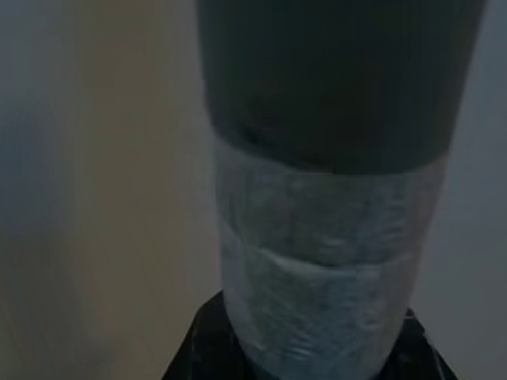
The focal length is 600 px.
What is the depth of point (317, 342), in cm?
6.8
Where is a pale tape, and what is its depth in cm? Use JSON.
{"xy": [327, 278], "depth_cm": 6.2}
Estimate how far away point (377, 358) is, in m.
0.072
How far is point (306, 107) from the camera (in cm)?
5.4
